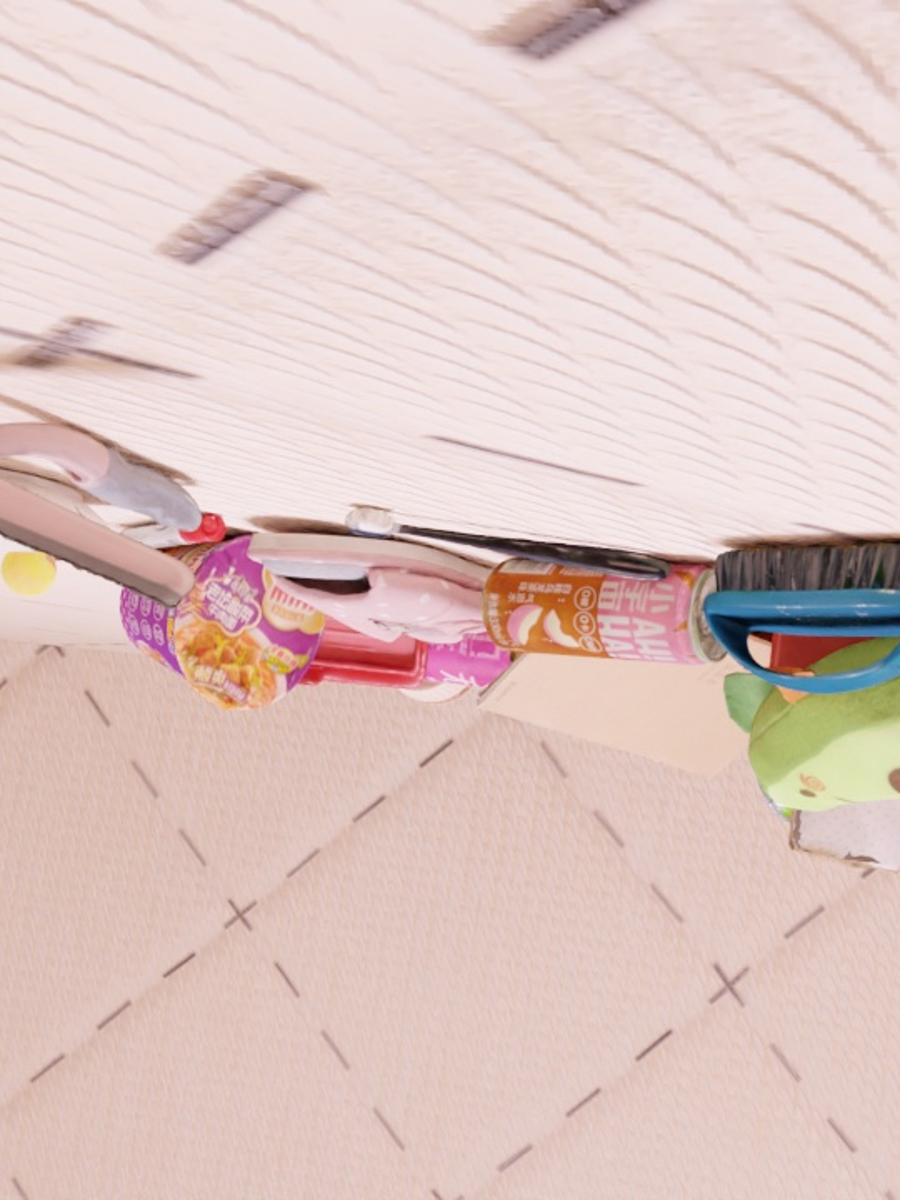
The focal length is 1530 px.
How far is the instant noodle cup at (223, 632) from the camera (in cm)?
99.2
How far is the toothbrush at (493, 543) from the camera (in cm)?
82.2
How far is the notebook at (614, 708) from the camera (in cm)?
108.0
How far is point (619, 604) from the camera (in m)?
0.867
